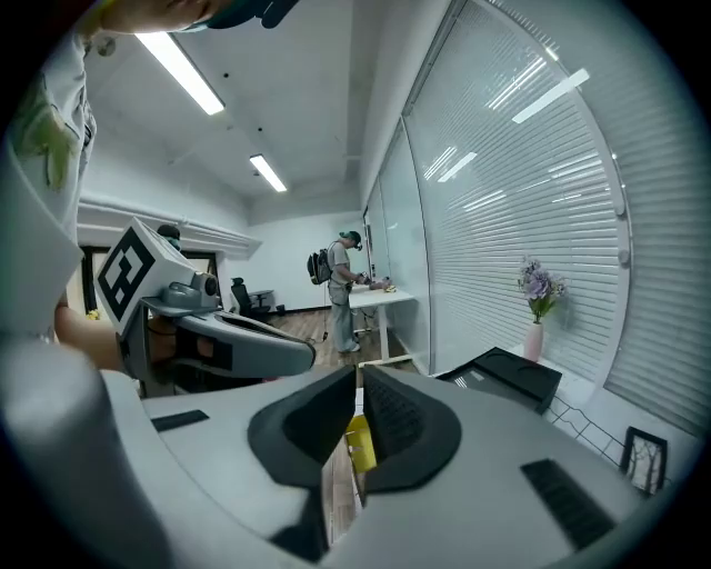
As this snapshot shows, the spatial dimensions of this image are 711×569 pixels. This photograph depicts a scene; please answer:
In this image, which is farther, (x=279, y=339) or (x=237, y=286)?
(x=237, y=286)

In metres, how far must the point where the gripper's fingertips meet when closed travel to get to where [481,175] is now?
0.881

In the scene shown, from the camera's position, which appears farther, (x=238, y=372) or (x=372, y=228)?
(x=372, y=228)

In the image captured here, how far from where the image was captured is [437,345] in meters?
1.146

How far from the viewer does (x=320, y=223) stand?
12.977 ft

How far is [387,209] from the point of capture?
200.7cm

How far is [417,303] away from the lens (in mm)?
1459

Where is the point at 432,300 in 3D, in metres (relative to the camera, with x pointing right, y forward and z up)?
(0.557, 1.174, -0.136)

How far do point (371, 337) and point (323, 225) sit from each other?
9.516 feet

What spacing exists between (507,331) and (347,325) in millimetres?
1745

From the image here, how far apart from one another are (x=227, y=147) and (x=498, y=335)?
153.40 inches

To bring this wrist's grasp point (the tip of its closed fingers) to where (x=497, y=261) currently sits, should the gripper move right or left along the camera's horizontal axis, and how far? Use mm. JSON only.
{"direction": "right", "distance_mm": 588}

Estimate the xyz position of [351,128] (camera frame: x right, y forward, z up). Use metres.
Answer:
(-0.098, 2.233, 2.593)

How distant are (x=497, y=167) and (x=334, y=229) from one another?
3.777 metres

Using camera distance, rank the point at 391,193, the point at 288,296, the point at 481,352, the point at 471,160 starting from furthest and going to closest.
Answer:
the point at 288,296 → the point at 391,193 → the point at 481,352 → the point at 471,160

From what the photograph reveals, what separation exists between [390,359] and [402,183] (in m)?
1.764

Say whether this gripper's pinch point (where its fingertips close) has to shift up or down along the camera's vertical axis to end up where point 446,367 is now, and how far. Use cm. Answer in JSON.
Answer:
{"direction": "down", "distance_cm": 54.8}

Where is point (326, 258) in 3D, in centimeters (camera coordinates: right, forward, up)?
(-36.2, 190.1, 27.6)

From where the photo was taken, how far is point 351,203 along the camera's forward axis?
398.8 cm

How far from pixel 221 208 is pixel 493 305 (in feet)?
14.475

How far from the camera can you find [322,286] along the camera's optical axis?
158.11 inches

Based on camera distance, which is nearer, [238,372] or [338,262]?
[238,372]

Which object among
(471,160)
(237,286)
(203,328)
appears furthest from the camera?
(237,286)

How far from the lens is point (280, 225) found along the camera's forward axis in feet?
12.782

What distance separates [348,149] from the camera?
109.41 inches

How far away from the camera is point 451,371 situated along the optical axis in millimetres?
333

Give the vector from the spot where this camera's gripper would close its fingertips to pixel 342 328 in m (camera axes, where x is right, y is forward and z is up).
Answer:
(-0.178, 1.953, -0.528)
